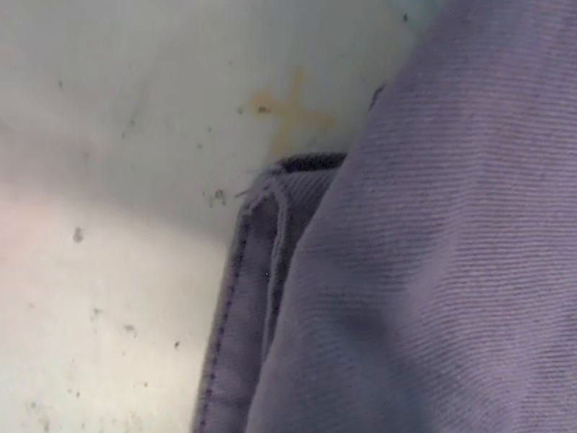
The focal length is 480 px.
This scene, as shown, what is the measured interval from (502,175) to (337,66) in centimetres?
5.3

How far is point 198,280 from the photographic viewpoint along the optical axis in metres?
0.145

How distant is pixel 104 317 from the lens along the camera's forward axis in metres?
0.146

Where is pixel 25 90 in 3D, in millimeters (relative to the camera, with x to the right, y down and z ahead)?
(-62, -29, 131)

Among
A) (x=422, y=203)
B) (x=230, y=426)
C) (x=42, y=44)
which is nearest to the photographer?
(x=422, y=203)

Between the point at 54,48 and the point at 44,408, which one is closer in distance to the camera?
the point at 54,48

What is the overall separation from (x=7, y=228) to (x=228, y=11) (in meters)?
0.077

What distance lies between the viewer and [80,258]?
14.1 cm

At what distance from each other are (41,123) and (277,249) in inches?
2.58

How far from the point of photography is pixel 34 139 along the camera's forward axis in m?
0.134

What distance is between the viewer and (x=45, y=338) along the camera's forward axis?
0.479 ft

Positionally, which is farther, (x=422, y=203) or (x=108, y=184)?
(x=108, y=184)

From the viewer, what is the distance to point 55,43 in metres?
0.128

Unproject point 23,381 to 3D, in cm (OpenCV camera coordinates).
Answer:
(-7.0, 4.2, 14.9)

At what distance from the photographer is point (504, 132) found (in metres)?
0.109

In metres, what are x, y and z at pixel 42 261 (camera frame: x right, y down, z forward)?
(-0.063, 0.011, 0.141)

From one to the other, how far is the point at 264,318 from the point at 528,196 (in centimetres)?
8.0

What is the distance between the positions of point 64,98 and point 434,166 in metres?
0.093

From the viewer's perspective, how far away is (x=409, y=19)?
0.426 ft

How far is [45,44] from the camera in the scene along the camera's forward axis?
0.128m

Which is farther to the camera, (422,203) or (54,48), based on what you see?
(54,48)

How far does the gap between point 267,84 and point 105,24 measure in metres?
0.041

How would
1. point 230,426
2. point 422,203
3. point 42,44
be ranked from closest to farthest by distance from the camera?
point 422,203
point 42,44
point 230,426
